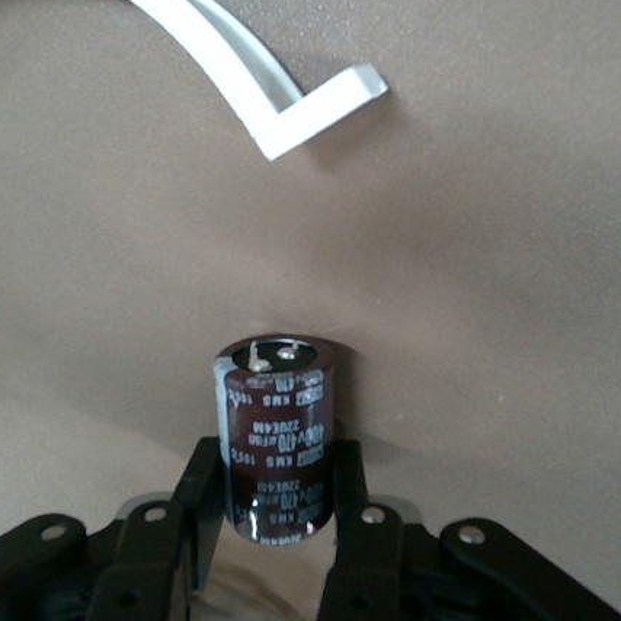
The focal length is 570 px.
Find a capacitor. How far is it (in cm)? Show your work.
Location: (274, 380)
Edges: (274, 335), (274, 544)
Apparent size = 544 - 335 = 209 px
Actual size ~ 5.2 cm
Distance = focal length * actual size / apparent size = 570 * 5.2 / 209 = 14.2 cm
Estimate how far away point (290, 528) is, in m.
0.139
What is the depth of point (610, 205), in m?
0.132
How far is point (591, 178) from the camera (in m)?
0.131
